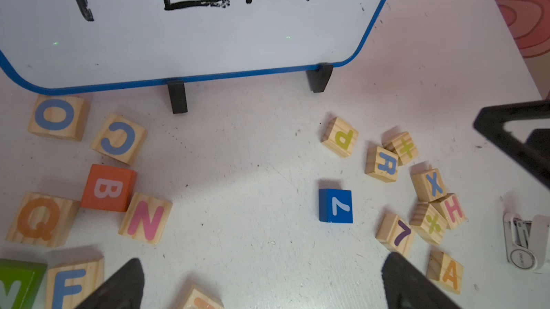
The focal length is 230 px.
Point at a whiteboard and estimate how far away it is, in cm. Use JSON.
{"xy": [87, 14], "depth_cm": 14.5}
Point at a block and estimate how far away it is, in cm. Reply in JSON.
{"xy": [7, 283], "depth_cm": 14.4}
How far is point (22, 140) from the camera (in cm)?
17.5
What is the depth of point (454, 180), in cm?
29.9
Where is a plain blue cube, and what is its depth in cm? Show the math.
Position in the image: (334, 198)
Endpoints: (319, 206), (351, 206)
Span in pixels = 351 - 319 = 32 px
Physical span ≈ 3.2 cm
Depth = focal length × physical span / span in pixels = 230 × 3.2 / 32 = 23.0 cm
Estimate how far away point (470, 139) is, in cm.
32.5
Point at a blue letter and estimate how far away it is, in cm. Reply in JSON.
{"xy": [62, 290], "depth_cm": 15.2}
